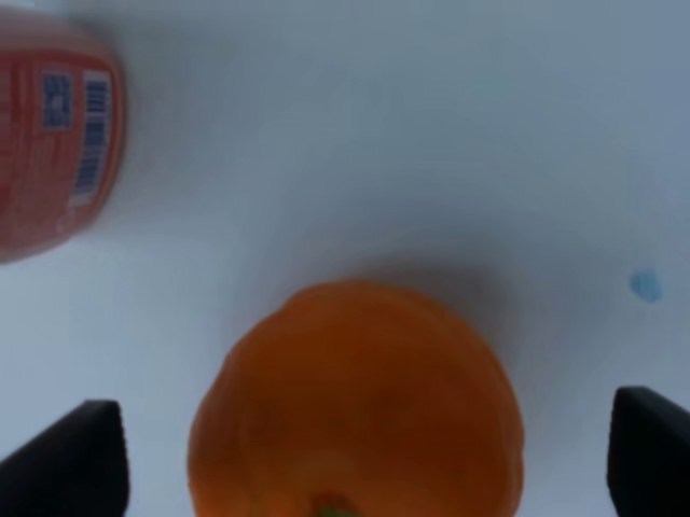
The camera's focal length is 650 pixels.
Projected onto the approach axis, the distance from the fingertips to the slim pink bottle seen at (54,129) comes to 3.2cm.
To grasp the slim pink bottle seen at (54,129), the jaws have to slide left.
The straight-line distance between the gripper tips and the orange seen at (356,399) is 0.6cm.
